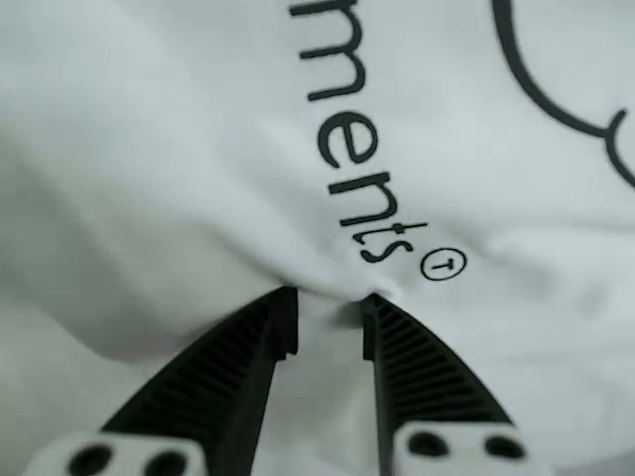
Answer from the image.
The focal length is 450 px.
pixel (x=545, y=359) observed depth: 20.3 cm.
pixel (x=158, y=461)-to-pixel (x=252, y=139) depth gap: 4.3 cm.
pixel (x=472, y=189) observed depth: 15.2 cm.
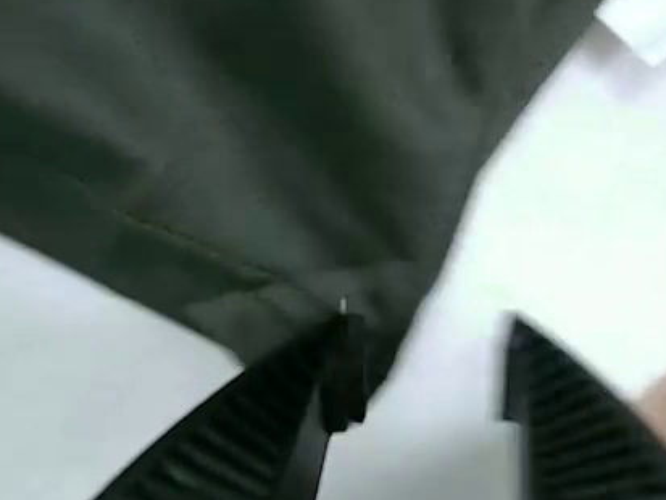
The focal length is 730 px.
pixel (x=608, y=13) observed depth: 11.6 cm.
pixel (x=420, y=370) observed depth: 15.3 cm.
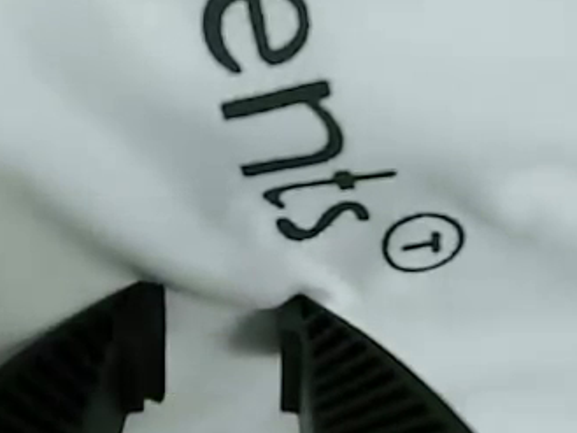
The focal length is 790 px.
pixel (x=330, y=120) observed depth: 11.6 cm.
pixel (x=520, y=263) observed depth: 14.0 cm.
